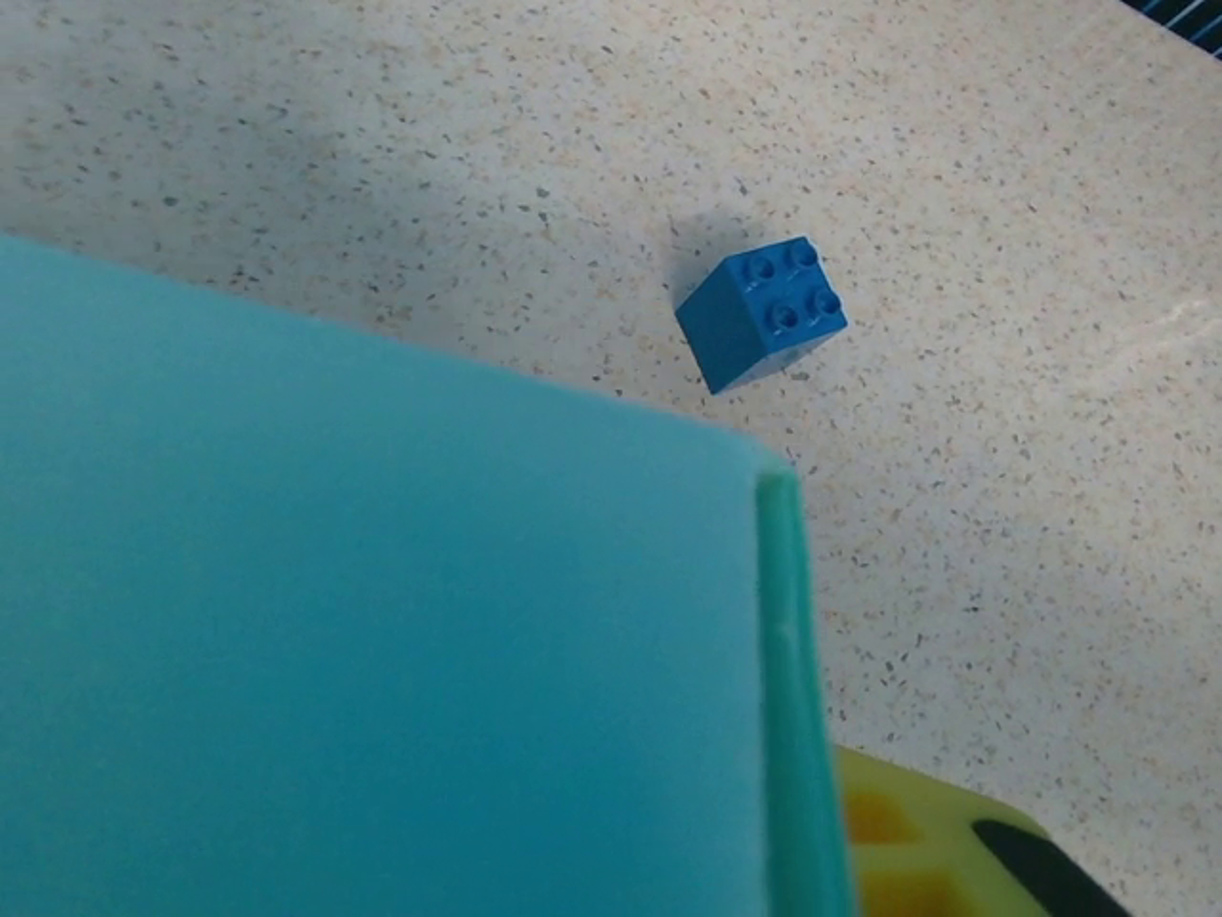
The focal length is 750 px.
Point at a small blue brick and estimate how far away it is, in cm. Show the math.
Position in the image: (766, 306)
Edge pixels: (690, 341), (828, 280)
Size in pixels = sqrt((828 - 690)**2 + (341 - 280)**2) = 151 px
Real size ~ 4.7 cm
Distance = focal length * real size / size in pixels = 750 * 4.7 / 151 = 23.3 cm
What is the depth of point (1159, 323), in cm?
33.7
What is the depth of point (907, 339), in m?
0.286
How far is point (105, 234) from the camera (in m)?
0.202
